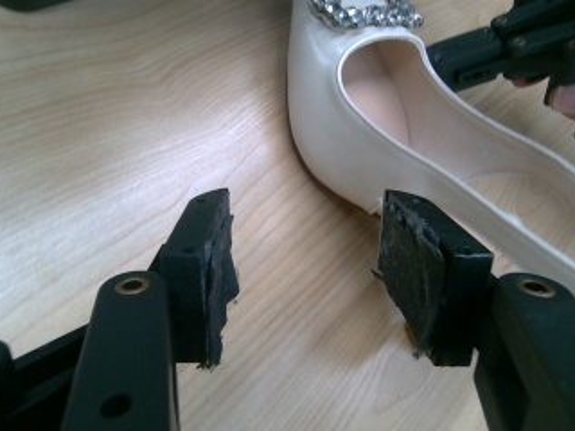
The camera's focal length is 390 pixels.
[INFO] the point at (103, 63) ↔ the point at (69, 320) distance (cm): 10.7
[INFO] distance to the point at (460, 103) minus distance to the point at (114, 320) (cm): 12.4
[INFO] the point at (103, 63) camera range (cm): 16.3
[INFO] the point at (308, 164) camera depth (cm): 18.9
[INFO] the point at (69, 320) range from camera (cm): 13.1
